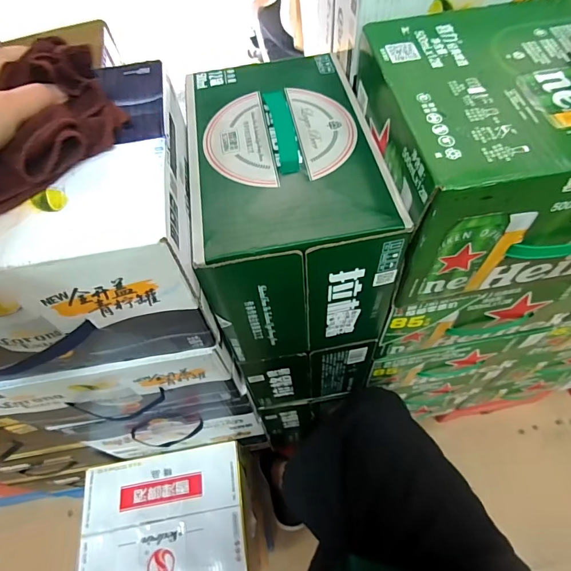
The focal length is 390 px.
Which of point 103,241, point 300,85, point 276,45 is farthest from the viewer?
point 276,45

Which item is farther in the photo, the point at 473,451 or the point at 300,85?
the point at 473,451

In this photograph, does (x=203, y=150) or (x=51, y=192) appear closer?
(x=51, y=192)

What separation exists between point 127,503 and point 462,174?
2.528 ft

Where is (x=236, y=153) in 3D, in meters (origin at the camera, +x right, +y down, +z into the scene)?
(-0.045, -0.121, 0.360)

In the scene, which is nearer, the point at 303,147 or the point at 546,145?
the point at 546,145

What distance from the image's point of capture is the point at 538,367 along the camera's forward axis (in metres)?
0.796

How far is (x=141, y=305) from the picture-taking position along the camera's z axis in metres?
0.299

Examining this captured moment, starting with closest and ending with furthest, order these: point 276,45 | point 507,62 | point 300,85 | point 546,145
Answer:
point 546,145 < point 507,62 < point 300,85 < point 276,45

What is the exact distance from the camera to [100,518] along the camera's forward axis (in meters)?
0.711

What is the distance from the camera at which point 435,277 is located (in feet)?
1.164

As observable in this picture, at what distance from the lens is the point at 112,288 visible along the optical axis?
0.899 feet

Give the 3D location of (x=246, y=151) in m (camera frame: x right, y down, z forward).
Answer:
(-0.035, -0.122, 0.361)

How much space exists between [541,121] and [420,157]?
0.094 metres

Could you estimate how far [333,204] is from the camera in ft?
1.047

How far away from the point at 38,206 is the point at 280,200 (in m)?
0.174

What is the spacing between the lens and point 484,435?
115.9cm

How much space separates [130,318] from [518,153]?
0.308 m

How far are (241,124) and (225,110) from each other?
3.2 centimetres

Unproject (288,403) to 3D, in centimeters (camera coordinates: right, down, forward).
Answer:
(0.5, 19.1, 64.1)

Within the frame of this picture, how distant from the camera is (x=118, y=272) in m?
0.261

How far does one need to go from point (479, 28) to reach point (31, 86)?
1.206 ft

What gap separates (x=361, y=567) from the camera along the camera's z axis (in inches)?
18.56
